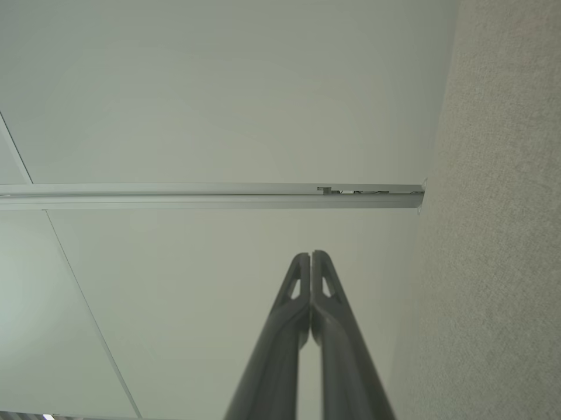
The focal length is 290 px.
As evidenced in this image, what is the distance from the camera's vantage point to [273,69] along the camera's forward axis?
63.9 cm

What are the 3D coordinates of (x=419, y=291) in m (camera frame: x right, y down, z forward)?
(0.179, 0.106, 0.351)

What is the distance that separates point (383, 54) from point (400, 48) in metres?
0.035

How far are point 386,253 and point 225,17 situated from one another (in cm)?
66.7

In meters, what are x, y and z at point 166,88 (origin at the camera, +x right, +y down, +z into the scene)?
(-0.247, -0.266, 0.679)

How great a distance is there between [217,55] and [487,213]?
2.015 feet

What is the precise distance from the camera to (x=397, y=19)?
22.81 inches

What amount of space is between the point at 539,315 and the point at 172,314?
3.112ft

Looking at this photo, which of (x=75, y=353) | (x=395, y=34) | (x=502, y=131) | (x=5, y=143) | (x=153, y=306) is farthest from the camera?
(x=75, y=353)

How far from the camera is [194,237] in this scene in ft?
2.669

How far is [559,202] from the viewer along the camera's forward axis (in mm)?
143

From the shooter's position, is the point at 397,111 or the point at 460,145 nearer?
the point at 460,145

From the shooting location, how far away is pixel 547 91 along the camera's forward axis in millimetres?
158

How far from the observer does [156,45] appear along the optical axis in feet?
2.131

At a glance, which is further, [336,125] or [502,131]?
[336,125]

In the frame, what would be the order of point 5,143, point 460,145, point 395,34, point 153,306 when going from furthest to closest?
point 153,306 → point 5,143 → point 395,34 → point 460,145

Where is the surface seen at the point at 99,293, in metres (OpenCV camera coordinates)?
(-0.551, 0.258, 0.911)

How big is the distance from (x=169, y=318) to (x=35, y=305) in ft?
1.410

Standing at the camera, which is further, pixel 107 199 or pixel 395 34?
pixel 107 199

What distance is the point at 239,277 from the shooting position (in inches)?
33.32

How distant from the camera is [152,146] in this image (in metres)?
0.732

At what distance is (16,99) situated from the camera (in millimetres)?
720

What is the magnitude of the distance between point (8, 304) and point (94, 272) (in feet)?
1.165
